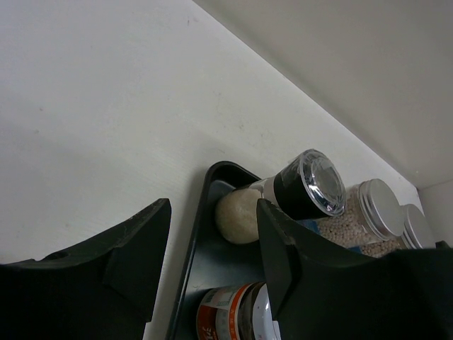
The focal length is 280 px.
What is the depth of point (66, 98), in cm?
26.8
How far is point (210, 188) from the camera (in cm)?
33.2
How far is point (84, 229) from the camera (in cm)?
23.3
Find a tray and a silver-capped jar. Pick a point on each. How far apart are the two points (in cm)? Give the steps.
Tray: at (216, 262), depth ≈ 29.9 cm
Silver-capped jar: at (371, 219), depth ≈ 24.5 cm
Difference across the image ≈ 15.1 cm
Depth difference = 29.9 − 24.5 = 5.4 cm
Total distance = √(difference across the image² + depth difference²) = √(15.1² + 5.4²) = 16.0 cm
